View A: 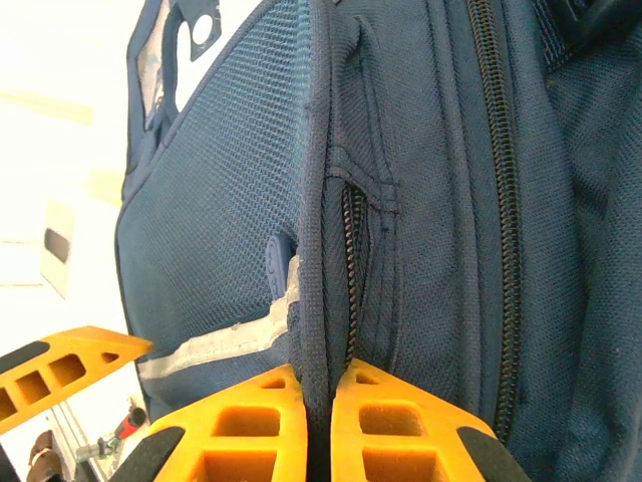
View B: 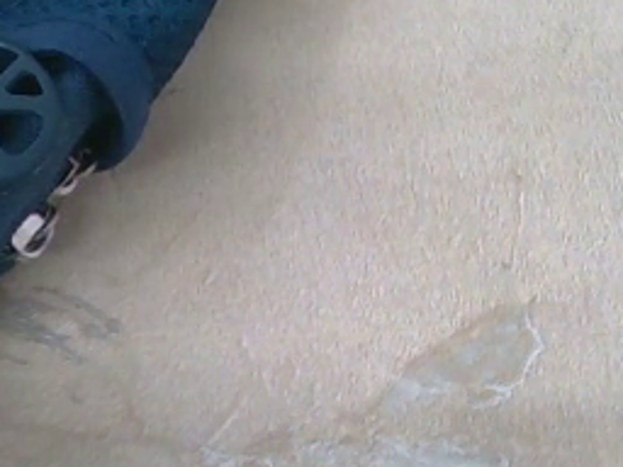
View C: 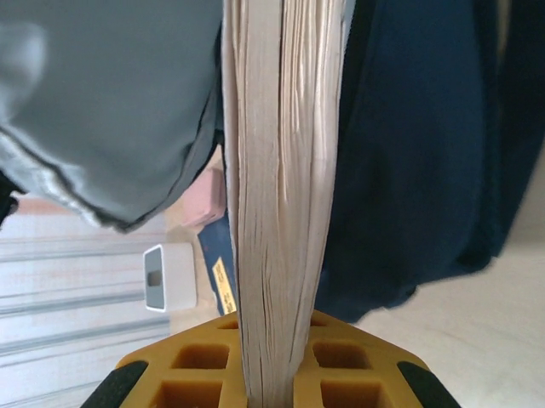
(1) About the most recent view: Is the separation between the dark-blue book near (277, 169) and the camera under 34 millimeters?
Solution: no
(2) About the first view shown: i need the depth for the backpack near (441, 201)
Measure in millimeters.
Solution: 110
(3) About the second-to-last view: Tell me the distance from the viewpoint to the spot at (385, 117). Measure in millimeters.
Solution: 207
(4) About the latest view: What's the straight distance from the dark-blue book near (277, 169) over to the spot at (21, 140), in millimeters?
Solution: 169
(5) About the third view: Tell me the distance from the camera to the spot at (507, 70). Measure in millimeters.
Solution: 171
